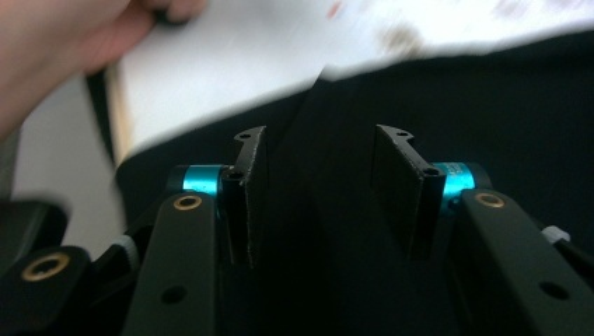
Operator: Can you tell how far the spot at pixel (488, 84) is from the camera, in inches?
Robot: 6.8 inches, roughly.
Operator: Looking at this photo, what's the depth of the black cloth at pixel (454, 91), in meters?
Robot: It's roughly 0.174 meters from the lens.
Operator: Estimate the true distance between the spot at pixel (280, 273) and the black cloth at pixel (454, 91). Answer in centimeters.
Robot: The distance is about 13.9 centimeters.
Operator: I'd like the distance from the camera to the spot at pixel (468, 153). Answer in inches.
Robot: Close to 6.0 inches.
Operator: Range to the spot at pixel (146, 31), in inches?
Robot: It's 8.3 inches away.
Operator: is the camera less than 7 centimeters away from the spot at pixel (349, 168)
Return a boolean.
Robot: False
